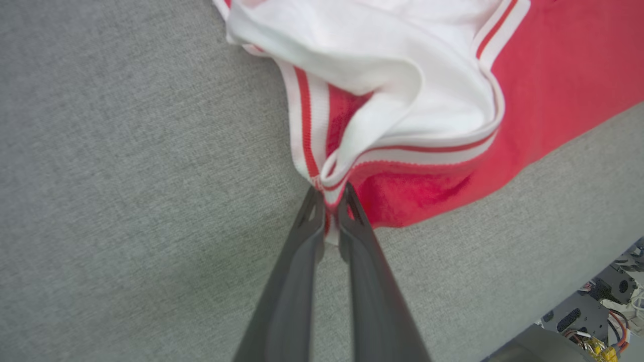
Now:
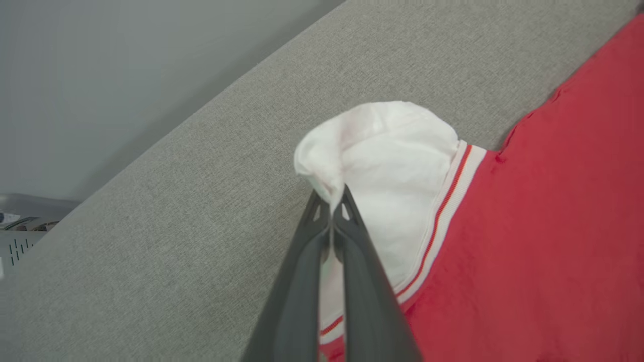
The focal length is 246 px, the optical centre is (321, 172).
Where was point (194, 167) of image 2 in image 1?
out of view
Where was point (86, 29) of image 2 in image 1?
out of view
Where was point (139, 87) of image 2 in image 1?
out of view
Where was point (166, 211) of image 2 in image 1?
out of view
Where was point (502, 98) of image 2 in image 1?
out of view
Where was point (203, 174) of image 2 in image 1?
out of view
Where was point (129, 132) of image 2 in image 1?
out of view
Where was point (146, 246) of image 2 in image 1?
out of view
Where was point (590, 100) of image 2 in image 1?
out of view
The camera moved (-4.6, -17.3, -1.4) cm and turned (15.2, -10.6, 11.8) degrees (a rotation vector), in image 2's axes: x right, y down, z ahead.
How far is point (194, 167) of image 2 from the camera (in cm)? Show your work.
Same point in image 1: out of view, so can't triangulate
Depth by eye: about 20.6 cm
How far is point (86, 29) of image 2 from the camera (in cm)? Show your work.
Same point in image 1: out of view, so can't triangulate
Depth by eye: about 27.1 cm
